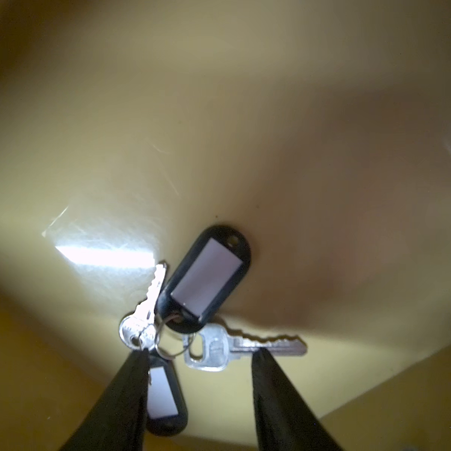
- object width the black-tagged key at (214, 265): 0.023 m
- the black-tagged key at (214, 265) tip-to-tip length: 0.049 m
